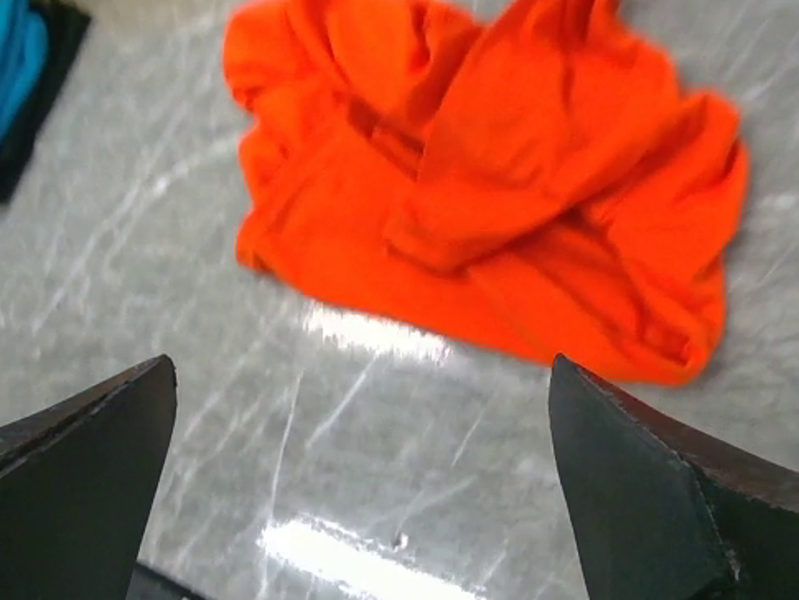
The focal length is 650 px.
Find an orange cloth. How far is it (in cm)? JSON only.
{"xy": [509, 183], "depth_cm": 35.6}
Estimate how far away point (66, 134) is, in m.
0.609
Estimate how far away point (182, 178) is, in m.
0.518
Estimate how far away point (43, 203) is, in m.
0.590
